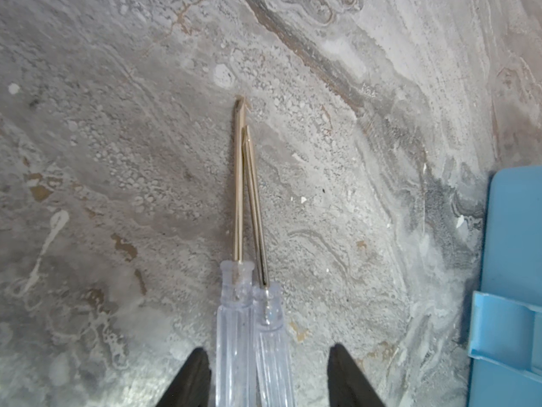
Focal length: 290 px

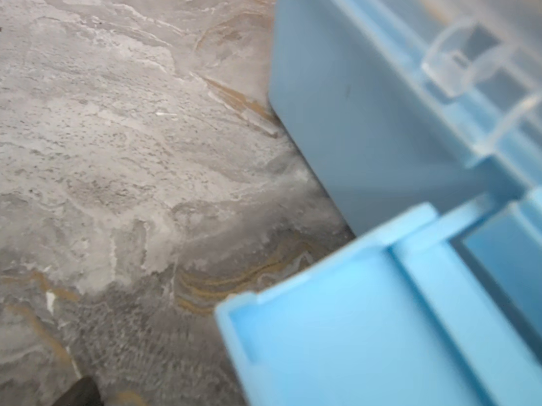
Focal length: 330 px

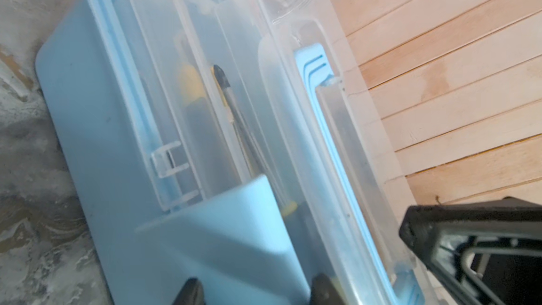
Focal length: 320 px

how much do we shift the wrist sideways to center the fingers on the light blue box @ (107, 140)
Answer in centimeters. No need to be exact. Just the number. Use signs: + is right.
-7
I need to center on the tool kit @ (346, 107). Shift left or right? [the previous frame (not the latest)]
right
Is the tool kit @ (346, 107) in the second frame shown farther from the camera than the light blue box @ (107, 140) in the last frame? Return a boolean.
false
